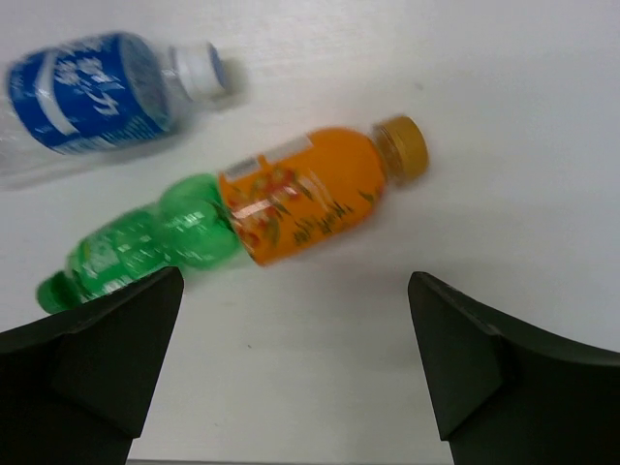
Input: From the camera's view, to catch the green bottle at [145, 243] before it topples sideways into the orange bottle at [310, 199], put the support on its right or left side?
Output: right
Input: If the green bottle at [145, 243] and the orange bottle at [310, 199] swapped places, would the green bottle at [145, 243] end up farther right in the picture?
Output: yes
